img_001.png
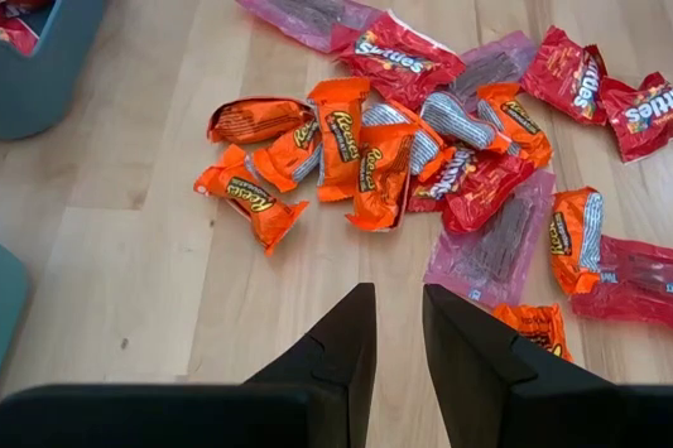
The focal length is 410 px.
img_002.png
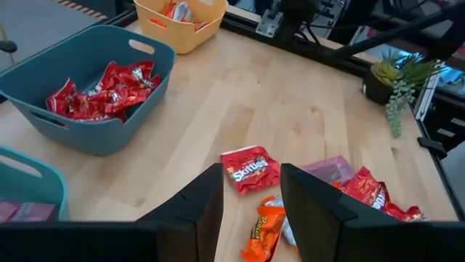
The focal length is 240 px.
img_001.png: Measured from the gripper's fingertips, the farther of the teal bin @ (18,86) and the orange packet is the teal bin.
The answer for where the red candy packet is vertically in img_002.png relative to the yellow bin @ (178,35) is down.
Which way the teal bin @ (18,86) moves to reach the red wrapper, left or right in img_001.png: right.
